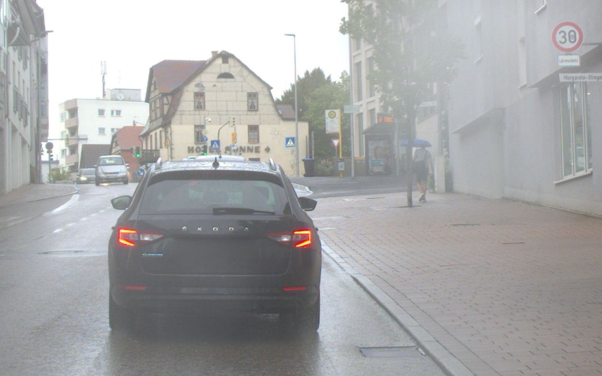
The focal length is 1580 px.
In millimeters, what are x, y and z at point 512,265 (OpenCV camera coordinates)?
(2781, 1005, 20918)

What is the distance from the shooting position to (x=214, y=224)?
40.0ft

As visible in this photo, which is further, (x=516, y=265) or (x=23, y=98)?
(x=23, y=98)

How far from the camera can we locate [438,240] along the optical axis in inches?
1093

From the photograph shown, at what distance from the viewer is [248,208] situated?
12.2 metres

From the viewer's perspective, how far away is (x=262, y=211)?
12.2 m

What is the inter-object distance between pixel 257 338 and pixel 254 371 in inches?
15.6

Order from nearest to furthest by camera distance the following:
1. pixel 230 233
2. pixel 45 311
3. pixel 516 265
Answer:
pixel 230 233 < pixel 45 311 < pixel 516 265

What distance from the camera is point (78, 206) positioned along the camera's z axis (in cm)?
1207

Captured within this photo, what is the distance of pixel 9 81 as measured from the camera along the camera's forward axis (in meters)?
58.0

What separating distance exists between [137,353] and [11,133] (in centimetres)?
4974

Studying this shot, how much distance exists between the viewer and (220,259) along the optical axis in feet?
39.8

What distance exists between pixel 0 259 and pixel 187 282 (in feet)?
40.3

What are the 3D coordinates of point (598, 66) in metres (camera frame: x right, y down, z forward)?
(5.39, -2.20, 28.82)

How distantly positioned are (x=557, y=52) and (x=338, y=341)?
24.2 meters

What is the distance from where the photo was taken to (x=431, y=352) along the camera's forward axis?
12.4 metres

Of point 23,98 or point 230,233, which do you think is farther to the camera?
point 23,98

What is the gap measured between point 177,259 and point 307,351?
1224 millimetres

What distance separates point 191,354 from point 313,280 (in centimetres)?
109

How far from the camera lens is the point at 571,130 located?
36082 millimetres

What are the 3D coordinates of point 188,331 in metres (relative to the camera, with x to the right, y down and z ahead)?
(-0.85, 1.08, 12.02)

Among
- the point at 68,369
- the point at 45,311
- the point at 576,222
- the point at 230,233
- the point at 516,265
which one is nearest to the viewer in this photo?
the point at 68,369

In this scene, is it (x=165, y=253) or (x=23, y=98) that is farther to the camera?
(x=23, y=98)
